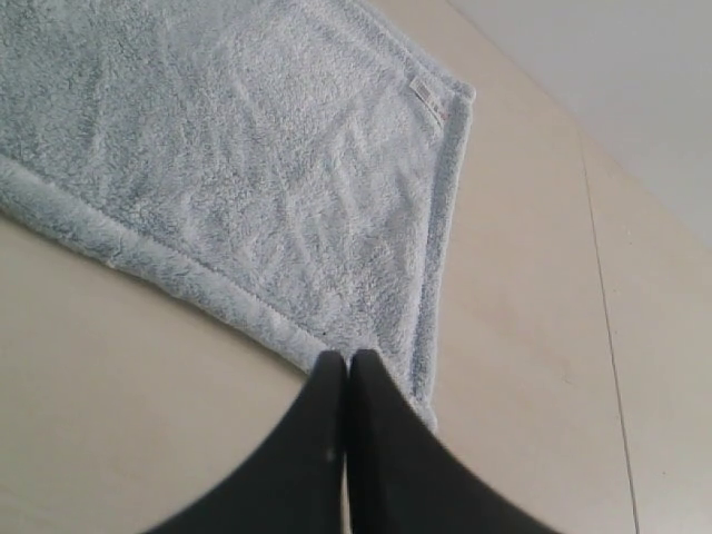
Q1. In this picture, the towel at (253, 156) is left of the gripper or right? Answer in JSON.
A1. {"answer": "left"}

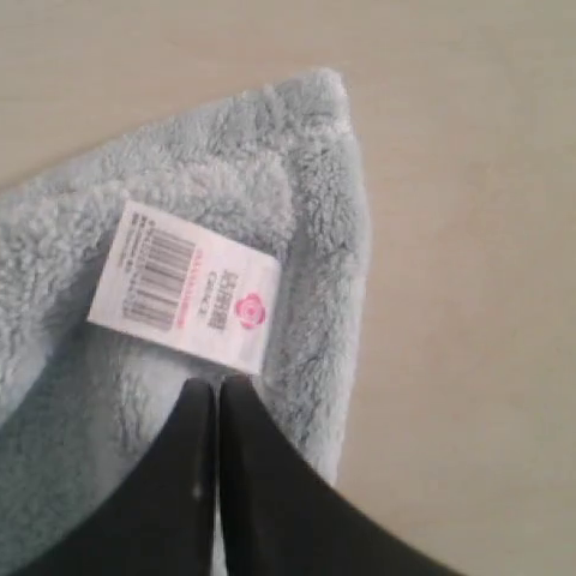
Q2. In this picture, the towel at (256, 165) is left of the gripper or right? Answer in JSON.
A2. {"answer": "right"}

